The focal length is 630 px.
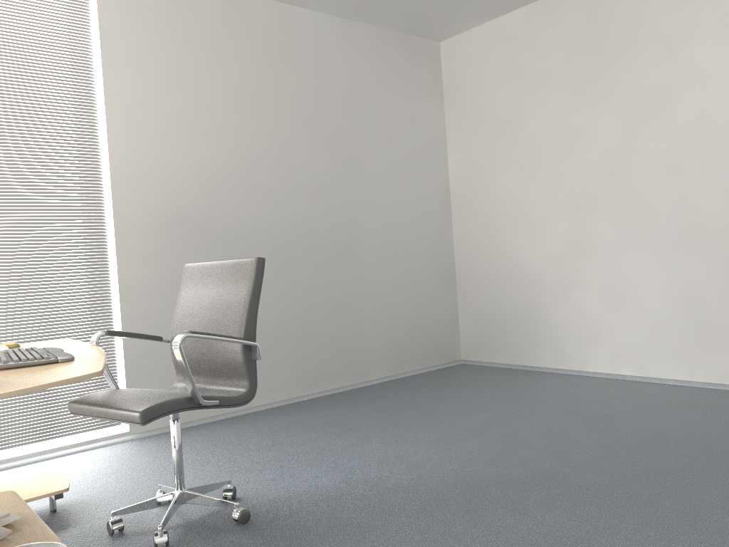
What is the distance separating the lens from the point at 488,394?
14.7 feet

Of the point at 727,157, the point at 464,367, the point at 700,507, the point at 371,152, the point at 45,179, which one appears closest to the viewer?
the point at 700,507

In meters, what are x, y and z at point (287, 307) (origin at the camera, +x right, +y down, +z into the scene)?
(-0.57, 0.25, 4.70)

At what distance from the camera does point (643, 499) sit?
8.02 ft

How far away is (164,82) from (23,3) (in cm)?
88

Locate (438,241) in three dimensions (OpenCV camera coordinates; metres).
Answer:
(0.68, -0.30, 5.77)

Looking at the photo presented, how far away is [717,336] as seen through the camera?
4.18m

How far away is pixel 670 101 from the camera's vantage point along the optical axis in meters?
4.31

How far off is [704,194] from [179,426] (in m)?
3.60

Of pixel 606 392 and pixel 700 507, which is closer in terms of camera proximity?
pixel 700 507

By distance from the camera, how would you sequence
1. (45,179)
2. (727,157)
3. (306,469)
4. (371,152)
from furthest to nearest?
(371,152) → (727,157) → (45,179) → (306,469)

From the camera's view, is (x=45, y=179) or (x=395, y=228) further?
(x=395, y=228)

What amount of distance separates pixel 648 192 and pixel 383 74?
2.36 meters

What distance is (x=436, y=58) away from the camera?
230 inches

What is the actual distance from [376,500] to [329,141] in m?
3.11

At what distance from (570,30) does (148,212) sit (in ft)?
11.2

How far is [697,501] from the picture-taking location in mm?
2395

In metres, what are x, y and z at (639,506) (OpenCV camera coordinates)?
(1.04, 0.88, 2.39)

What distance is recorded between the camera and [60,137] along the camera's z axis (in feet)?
12.4

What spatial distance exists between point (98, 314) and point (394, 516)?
2.37m

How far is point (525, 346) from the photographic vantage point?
5.36 metres

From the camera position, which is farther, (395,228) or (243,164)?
(395,228)

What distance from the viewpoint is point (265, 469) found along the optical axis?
10.3 ft
